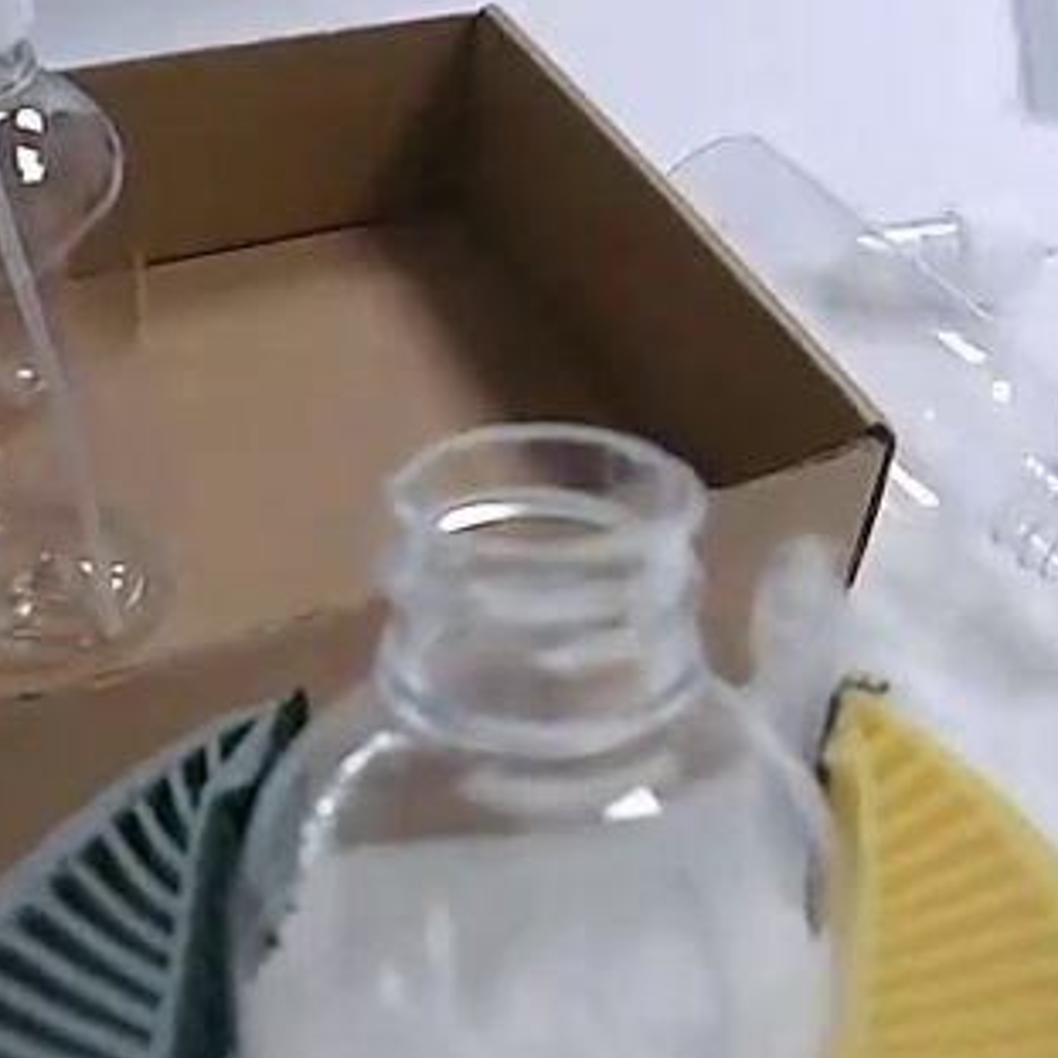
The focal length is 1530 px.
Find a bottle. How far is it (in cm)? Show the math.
Position in the image: (539, 903)
Endpoints: (248, 828), (830, 846)
Apparent size = √((830 − 248)² + (846 − 828)²) = 582 px
Real size ≈ 4.2 cm
Distance = focal length × real size ÷ apparent size = 1530 × 4.2 ÷ 582 = 11.0 cm
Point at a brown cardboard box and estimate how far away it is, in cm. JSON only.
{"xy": [403, 239], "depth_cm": 39.4}
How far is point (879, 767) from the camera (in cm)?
11.3
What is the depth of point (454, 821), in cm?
11.2
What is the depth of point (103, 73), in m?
0.357
